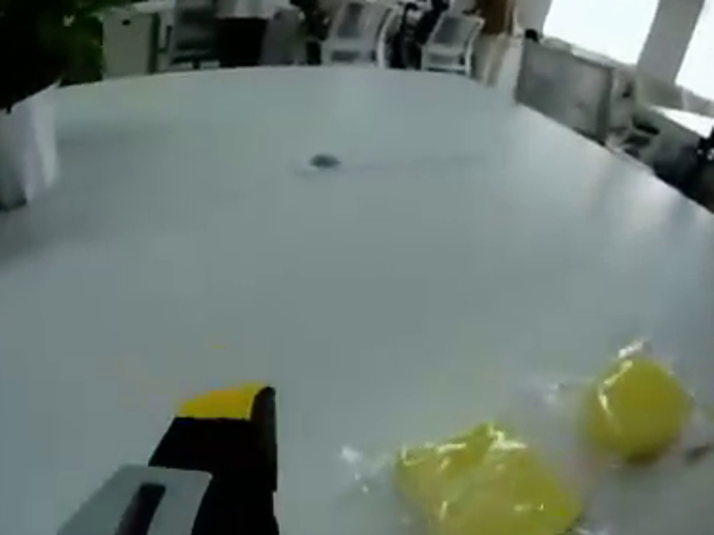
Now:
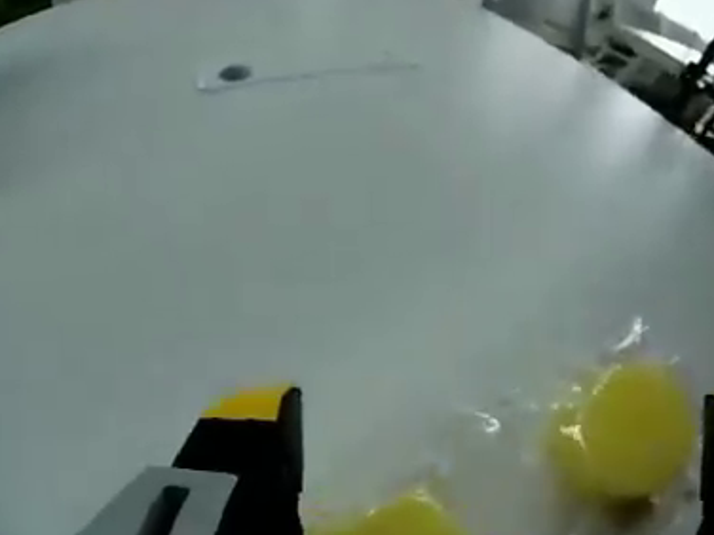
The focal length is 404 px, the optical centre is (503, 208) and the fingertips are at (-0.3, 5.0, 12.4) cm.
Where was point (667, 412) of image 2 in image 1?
[667, 393]
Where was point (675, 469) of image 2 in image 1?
[676, 436]
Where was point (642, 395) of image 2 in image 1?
[647, 378]
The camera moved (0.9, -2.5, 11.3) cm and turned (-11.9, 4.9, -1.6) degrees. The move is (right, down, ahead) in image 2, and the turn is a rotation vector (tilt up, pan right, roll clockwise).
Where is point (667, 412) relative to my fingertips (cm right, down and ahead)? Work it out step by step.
Same point in image 1: (667, 393)
Lens distortion: noticeable, but triangulation still works here
Without the rotation = (667, 393) rotated by (11.9, -4.9, 1.6) degrees = (615, 299)
Parallax in y = 299 − 412 = -113 px
Pixels from centre = 299 − 208 = 91 px
Depth = (focal length × move down − pixels from centre × move ahead) / parallax = (404 × (-2.5) − 91 × 11.3) / (-113) = (-1010 − 1028.3) / (-113) = -2038.3 / (-113) = 18.0 cm
Right of the camera ≈ 8.7 cm
Down from the camera ≈ 10.7 cm
Offset = (right, down, depth) − fingertips = (8.7, 10.7, 18.0) − (-0.3, 5.0, 12.4) = (9.0, 5.7, 5.6) cm
Between the fingers? no
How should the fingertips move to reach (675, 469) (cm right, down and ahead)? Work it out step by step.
Same point in image 1: (676, 436)
Lens distortion: too large to triangulate
Depth by eye ≈ 15.5 cm
Right of the camera ≈ 8.5 cm
Down from the camera ≈ 12.9 cm
Offset = (right, down, depth) − fingertips = (8.5, 12.9, 15.5) − (-0.3, 5.0, 12.4) = (8.8, 7.9, 3.1) cm
Between the fingers? no
